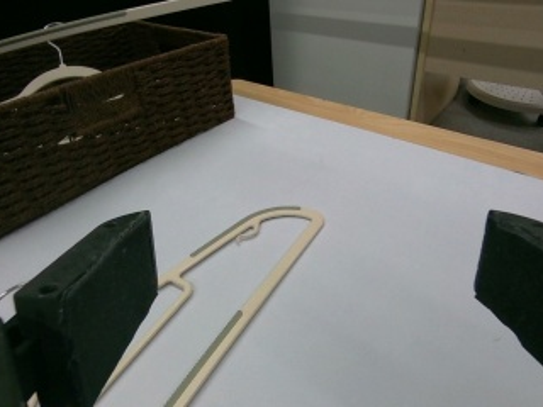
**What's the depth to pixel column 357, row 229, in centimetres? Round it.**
~35 cm

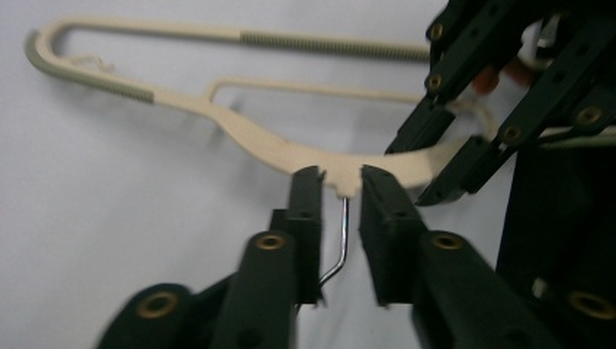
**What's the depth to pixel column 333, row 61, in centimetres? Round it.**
~22 cm

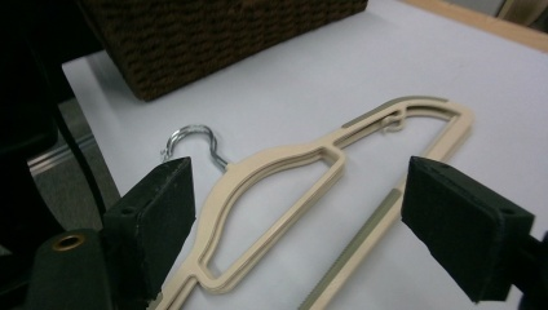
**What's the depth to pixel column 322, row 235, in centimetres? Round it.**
~22 cm

